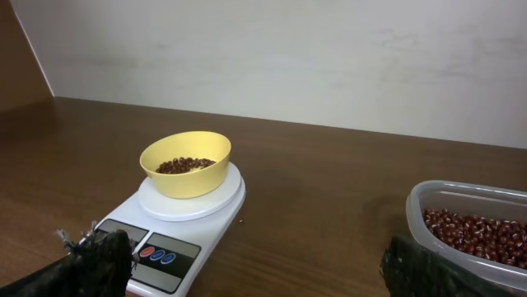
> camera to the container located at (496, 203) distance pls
Around 27.9 centimeters.
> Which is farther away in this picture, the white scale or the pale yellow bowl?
The pale yellow bowl lies farther out.
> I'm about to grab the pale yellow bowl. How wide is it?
11.3 centimeters
